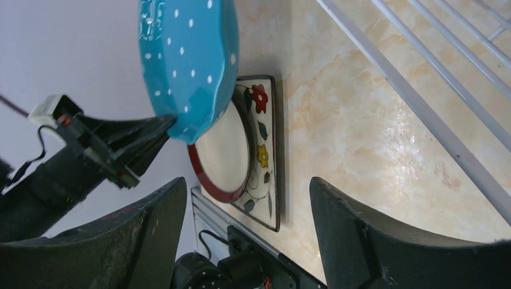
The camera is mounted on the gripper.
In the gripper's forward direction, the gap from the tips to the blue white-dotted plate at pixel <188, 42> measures 16.7 centimetres.
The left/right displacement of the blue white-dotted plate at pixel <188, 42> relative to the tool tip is 6.3 centimetres to the left.
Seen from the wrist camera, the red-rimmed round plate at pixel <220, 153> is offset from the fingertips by 5.5 centimetres to the left.
